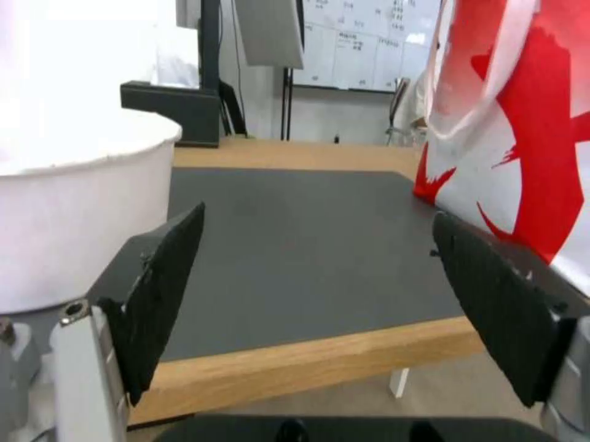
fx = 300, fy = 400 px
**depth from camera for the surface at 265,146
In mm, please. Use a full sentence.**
The estimated depth of the surface at 265,146 from the camera is 783 millimetres.

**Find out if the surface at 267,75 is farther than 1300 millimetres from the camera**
yes

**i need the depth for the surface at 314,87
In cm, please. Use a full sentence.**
The surface at 314,87 lies at roughly 287 centimetres from the camera.

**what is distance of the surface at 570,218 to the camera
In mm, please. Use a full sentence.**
The camera is separated from the surface at 570,218 by 320 millimetres.

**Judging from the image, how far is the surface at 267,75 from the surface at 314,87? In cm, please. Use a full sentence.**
Measured point to point, the surface at 267,75 and the surface at 314,87 are 46 centimetres apart.

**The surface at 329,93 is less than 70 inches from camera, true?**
no

